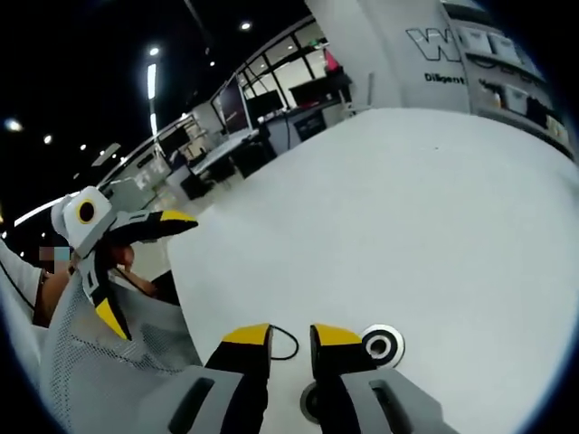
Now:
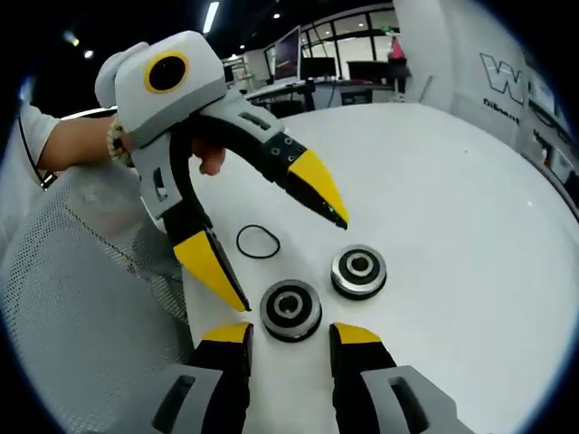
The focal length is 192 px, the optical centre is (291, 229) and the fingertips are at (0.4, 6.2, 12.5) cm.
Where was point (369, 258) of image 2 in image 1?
[386, 338]
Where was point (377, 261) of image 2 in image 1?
[394, 337]
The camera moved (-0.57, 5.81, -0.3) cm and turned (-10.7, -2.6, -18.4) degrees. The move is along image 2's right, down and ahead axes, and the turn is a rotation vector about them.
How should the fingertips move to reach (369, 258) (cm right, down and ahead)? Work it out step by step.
Match in image 1: (386, 338)
Lens distortion: too large to triangulate
Depth by eye ≈ 13.3 cm
Right of the camera ≈ 5.8 cm
Down from the camera ≈ 2.1 cm
From the fingertips = (right, down, depth) − fingertips = (5.8, 2.1, 13.3) − (0.4, 6.2, 12.5) = (5.4, -4.1, 0.8) cm
Would closing now pinch that exact spot? no
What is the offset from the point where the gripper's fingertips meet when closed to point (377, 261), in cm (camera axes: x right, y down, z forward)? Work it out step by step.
Match in image 1: (394, 337)
Lens distortion: too large to triangulate
Depth by eye ≈ 13.1 cm
Right of the camera ≈ 6.4 cm
Down from the camera ≈ 2.4 cm
From the fingertips = (right, down, depth) − fingertips = (6.4, 2.4, 13.1) − (0.4, 6.2, 12.5) = (6.0, -3.8, 0.6) cm
Would closing now pinch that exact spot? no
